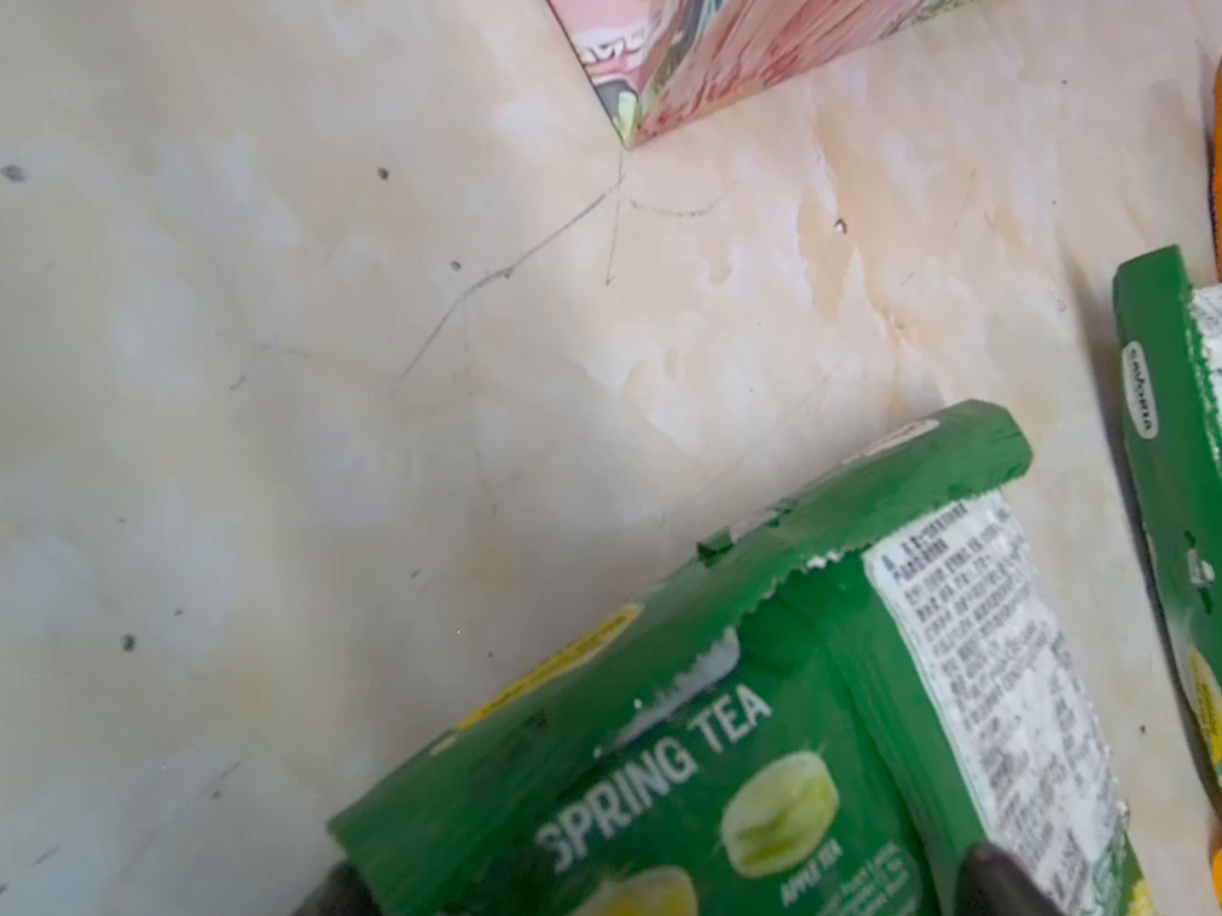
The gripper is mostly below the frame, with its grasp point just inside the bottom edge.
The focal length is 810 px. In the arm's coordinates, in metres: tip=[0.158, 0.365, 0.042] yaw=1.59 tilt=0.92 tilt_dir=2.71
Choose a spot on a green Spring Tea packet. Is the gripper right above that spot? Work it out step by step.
Green Spring Tea packet: pixel (747, 749)
Going straight down, the gripper lands at: (655, 894)
Error right in the image ≈ 0.007 m
Error up in the image ≈ 0.015 m
Image right, in the arm's axes = (cos(yaw), sin(yaw)) = (cos(1.59), sin(1.59)) = (-0.019, 1.000)
Image up, in the arm's axes = (-sin(yaw), cos(yaw)) = (-1.000, -0.019)
Move = error right × image right + error up × image up = 0.007 × (-0.019, 1.000) + 0.015 × (-1.000, -0.019) = (-0.015, 0.007) m
Target = tip + move = (0.158, 0.365) + (-0.015, 0.007) = (0.143, 0.372) m
Distance to move = √((-0.015)² + 0.007²) = 0.017 m
Lined up (within 0.02 m)? 0.017 < 0.02, so yes
